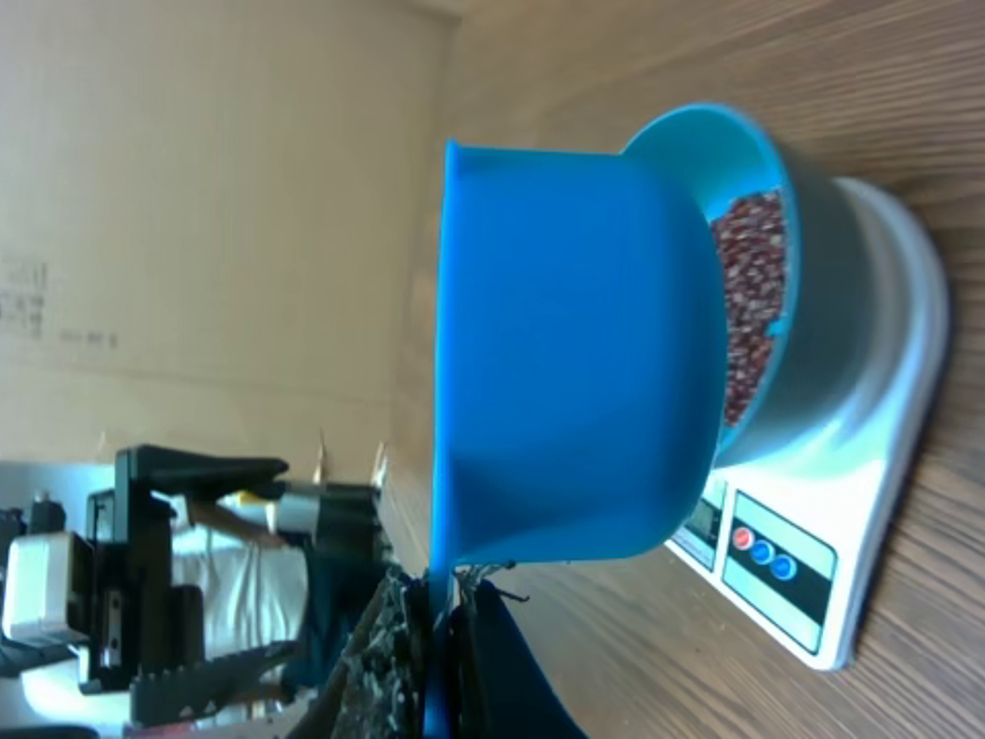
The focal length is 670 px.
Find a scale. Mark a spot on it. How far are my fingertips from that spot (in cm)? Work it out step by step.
Where the fingertips would meet: at (454, 610), depth ≈ 9.5 cm
Scale: at (778, 536), depth ≈ 32.3 cm
Forward = object depth - fingertip depth = 32.3 - 9.5 = 22.8 cm
Right of the fingertips ≈ 15.8 cm
Down from the fingertips ≈ 4.8 cm
Total distance = √(forward² + right² + down²) = √(22.8² + 15.8² + 4.8²) = 28.2 cm
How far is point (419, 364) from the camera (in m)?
1.037
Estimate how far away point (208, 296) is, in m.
1.011
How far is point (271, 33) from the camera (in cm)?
90.6
